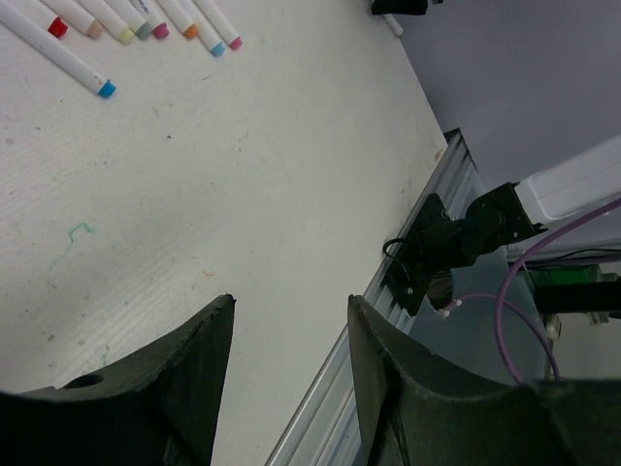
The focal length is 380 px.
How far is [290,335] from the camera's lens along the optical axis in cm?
34.8

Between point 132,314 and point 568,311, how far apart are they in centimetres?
93.9

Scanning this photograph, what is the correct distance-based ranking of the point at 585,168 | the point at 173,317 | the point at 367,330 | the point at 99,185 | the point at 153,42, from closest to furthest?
the point at 367,330 < the point at 99,185 < the point at 173,317 < the point at 153,42 < the point at 585,168

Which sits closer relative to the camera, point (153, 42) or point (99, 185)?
point (99, 185)

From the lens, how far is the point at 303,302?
0.365 m

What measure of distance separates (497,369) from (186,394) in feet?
2.308

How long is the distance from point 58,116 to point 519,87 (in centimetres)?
64.3

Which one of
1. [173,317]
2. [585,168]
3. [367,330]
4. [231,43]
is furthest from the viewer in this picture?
[585,168]

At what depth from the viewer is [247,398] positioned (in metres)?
0.305

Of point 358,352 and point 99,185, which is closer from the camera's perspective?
point 358,352

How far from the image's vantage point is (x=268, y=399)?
1.046 feet

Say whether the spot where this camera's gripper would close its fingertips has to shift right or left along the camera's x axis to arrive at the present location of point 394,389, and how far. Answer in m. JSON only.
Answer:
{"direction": "right", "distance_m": 0.023}

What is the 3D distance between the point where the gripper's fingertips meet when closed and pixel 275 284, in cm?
19.9

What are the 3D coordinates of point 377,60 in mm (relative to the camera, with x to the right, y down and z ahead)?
(89, -253, 544)

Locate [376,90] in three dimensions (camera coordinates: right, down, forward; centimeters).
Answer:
(8.5, -20.3, 52.8)

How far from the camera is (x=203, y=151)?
31.1 centimetres

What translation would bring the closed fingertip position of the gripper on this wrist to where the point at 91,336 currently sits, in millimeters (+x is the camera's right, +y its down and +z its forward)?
(-131, 38, 84)

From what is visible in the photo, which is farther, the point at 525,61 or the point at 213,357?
the point at 525,61

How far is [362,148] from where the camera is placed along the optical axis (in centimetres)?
48.0

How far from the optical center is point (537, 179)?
15.84 inches

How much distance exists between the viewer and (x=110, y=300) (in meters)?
0.244

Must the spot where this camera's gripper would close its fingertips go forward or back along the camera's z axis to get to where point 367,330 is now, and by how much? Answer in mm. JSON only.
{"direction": "back", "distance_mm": 45}

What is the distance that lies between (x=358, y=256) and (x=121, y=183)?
26.3cm

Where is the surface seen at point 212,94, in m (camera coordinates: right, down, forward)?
(-0.091, -0.122, 0.326)

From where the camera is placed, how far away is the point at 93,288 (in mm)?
238

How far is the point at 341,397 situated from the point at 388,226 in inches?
8.67

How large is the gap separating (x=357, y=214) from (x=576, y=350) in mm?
2236
